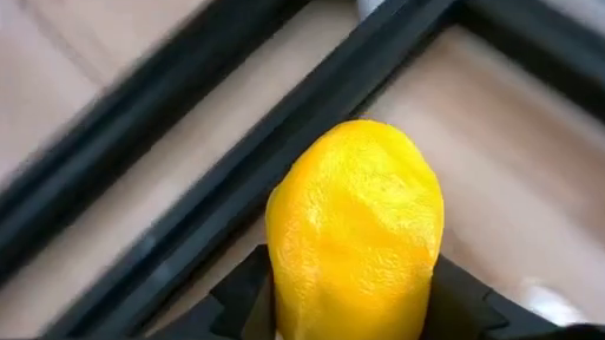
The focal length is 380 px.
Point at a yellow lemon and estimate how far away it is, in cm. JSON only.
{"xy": [355, 202], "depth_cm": 8.5}
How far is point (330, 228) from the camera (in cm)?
8.5
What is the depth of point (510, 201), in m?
0.140
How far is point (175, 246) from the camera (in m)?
0.128
